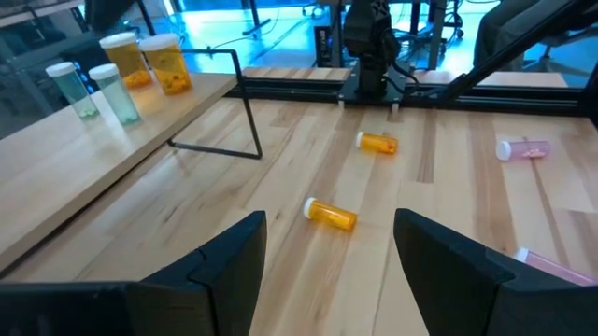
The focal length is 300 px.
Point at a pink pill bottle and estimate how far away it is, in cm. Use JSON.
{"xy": [511, 149], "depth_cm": 43.1}
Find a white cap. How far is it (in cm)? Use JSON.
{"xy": [63, 68], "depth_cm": 33.2}
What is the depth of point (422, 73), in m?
0.69
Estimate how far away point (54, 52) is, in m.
2.74
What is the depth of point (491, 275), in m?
0.06
